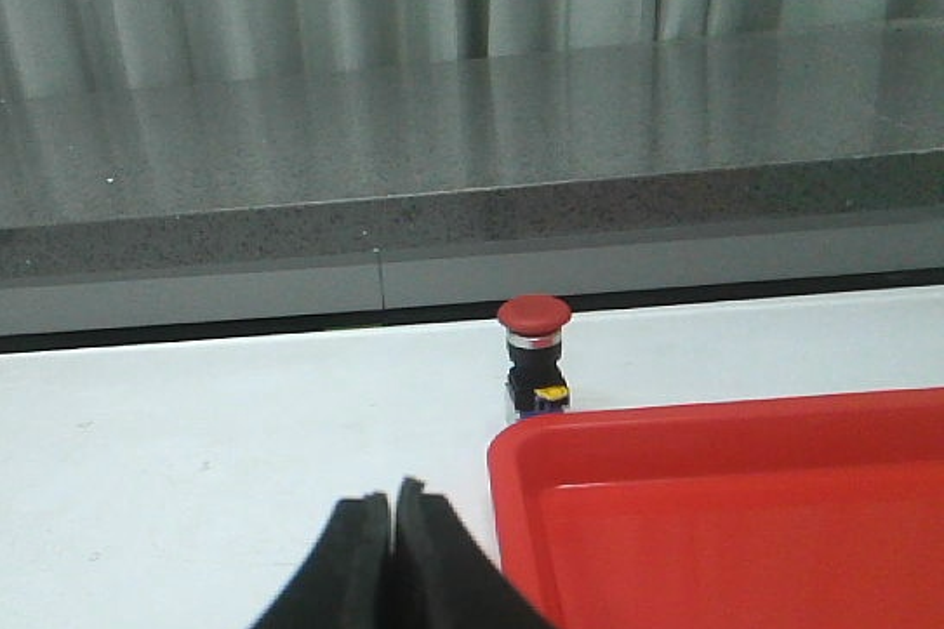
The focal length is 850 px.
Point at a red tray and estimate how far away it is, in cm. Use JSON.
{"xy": [741, 553], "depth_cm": 37.4}
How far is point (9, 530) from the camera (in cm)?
44.1
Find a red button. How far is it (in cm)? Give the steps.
Position in the image: (532, 315)
Edges: (498, 315), (571, 315)
Span in the image = 571 - 498 = 73 px
Physical span: about 3.7 cm
Distance = focal length * physical span / span in the image = 850 * 3.7 / 73 = 43.1 cm
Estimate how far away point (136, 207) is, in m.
0.608
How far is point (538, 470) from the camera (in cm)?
42.5
